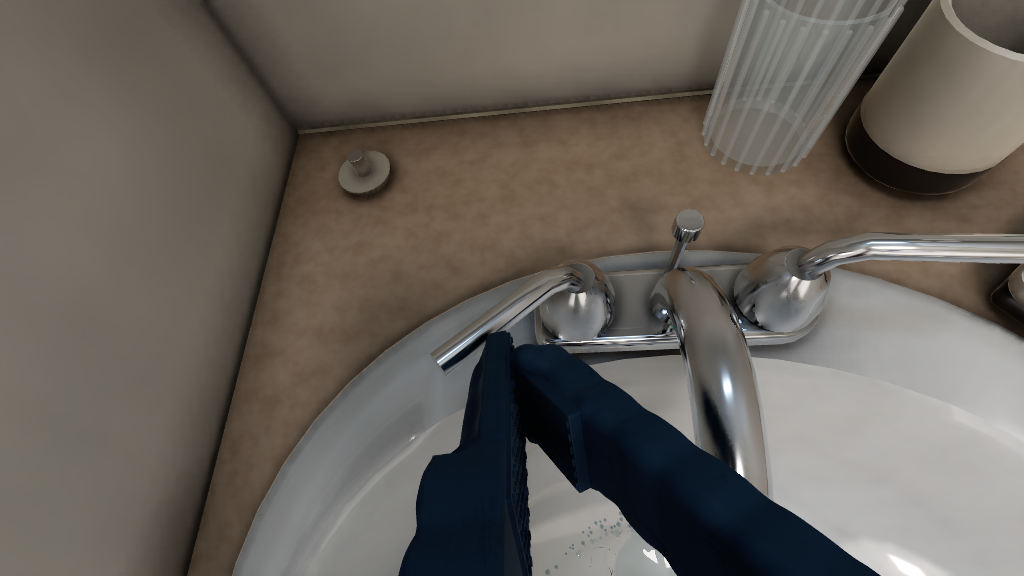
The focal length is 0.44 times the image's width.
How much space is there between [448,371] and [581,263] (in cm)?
9.1

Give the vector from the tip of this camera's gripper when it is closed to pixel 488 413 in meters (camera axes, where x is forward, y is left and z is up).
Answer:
(-0.058, 0.010, -0.005)

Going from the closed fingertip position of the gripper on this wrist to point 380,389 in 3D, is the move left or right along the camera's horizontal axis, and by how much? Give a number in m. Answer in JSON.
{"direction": "left", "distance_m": 0.082}

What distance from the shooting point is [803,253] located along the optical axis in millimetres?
230

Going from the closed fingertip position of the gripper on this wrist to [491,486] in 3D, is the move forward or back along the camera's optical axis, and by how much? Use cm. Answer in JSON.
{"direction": "back", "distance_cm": 8.9}

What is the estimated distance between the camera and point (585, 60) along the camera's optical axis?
13.74 inches

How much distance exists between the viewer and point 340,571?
0.880 feet

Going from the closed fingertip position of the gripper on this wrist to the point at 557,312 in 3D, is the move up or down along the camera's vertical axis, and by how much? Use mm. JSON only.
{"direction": "up", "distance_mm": 21}

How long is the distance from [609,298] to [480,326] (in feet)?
0.263

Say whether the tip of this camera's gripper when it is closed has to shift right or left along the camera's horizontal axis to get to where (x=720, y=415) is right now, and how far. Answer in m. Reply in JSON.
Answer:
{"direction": "right", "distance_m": 0.077}

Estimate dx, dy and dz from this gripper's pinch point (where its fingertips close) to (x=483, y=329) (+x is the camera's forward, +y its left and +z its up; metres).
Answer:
(0.003, 0.015, 0.015)

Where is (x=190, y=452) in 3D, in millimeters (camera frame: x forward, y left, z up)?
(274, 189, -97)

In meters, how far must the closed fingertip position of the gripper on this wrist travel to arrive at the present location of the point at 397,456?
0.117

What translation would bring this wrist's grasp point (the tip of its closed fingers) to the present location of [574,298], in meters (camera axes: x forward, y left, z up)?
(0.036, -0.029, 0.028)

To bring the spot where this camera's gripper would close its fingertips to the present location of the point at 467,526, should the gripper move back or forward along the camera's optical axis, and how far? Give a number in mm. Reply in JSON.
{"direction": "back", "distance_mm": 97}

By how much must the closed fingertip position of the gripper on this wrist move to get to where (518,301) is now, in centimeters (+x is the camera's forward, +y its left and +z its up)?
(0.9, 0.0, 2.7)

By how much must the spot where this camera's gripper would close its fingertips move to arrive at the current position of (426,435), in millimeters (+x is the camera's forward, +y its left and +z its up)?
(73, 53, -53)

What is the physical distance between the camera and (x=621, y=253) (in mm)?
320

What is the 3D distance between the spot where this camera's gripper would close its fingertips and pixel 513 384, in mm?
39
